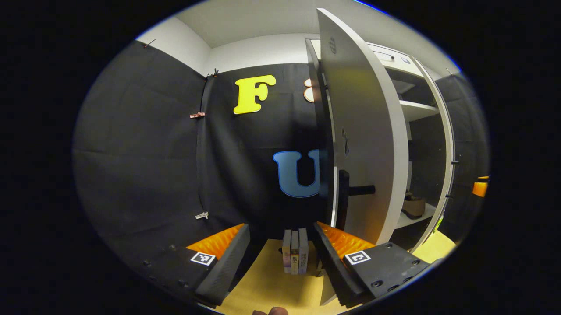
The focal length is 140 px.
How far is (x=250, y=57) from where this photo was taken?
824 millimetres

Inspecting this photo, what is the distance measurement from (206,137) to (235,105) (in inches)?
12.04

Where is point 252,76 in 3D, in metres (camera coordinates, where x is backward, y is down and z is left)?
(-0.833, -0.680, 0.199)

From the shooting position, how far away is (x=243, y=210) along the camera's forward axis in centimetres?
87.8

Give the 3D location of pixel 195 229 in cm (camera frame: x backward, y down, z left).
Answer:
(-62.6, 48.5, 51.2)

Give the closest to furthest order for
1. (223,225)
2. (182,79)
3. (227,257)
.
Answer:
1. (227,257)
2. (182,79)
3. (223,225)

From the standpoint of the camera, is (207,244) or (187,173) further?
(187,173)

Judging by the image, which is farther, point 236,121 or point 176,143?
point 236,121

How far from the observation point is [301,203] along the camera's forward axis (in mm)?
901

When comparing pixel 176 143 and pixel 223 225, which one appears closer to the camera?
pixel 176 143

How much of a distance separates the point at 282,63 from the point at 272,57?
0.11 metres

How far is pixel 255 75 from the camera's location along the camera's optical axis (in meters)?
0.83

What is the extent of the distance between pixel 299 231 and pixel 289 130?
66.1cm

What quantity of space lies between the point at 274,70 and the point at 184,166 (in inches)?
37.20

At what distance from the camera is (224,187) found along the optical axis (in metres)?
0.86

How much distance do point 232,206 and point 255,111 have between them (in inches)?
28.88

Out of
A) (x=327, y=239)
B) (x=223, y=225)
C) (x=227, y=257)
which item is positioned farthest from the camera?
(x=223, y=225)

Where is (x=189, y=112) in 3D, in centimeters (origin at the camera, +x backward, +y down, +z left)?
(-70.2, -33.6, 57.2)

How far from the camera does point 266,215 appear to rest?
0.90 metres

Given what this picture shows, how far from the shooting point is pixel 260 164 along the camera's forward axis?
87.8 cm

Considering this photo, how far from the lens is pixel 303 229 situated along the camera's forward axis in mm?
610

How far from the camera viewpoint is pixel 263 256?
2.225ft

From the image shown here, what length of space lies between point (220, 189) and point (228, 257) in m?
0.86
